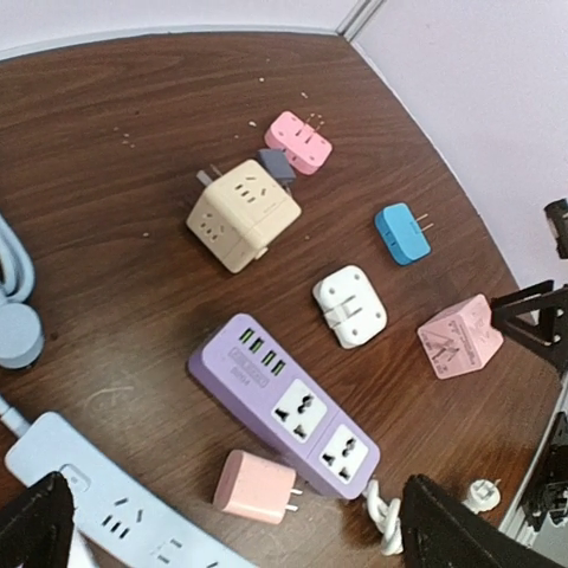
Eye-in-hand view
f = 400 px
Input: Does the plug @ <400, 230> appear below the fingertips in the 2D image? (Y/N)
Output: N
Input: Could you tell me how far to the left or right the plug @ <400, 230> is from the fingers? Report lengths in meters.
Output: 0.176 to the right
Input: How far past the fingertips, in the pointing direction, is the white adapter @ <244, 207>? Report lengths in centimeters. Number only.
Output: 20.7
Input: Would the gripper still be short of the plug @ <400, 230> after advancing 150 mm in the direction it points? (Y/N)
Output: Y
